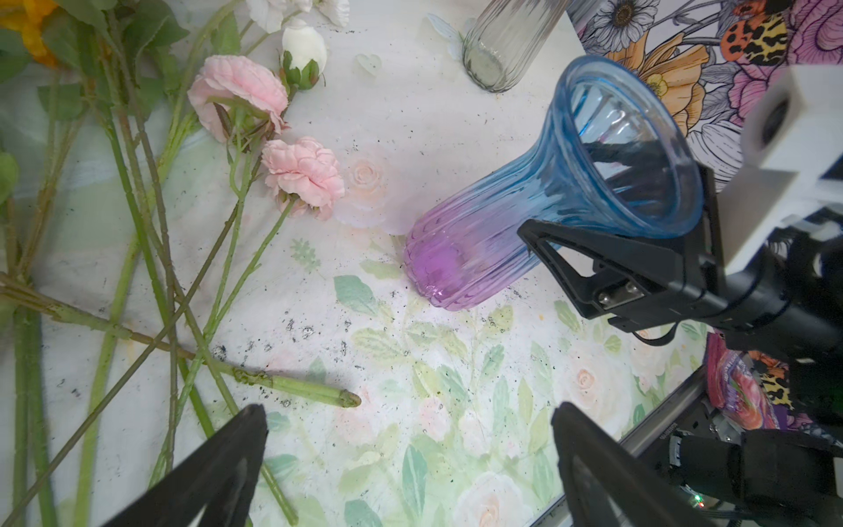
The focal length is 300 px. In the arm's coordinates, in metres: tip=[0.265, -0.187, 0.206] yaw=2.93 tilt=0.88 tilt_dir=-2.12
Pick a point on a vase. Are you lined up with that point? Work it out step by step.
Vase: at (586, 189)
Spot straight below the gripper: (329, 390)
Offset right in the image ~ 0.093 m
Offset up in the image ~ 0.095 m
Image right, in the arm's axes = (cos(yaw), sin(yaw)) = (cos(2.93), sin(2.93)) = (-0.978, 0.210)
Image up, in the arm's axes = (-sin(yaw), cos(yaw)) = (-0.210, -0.978)
Move = offset right * image right + offset up * image up = 0.093 * (-0.978, 0.210) + 0.095 * (-0.210, -0.978) = (-0.111, -0.073) m
New position = tip + move = (0.265, -0.187) + (-0.111, -0.073) = (0.154, -0.260) m
Distance to move = sqrt((-0.111)**2 + (-0.073)**2) = 0.133 m
Lined up (within 0.02 m)? 0.133 >= 0.02, so no
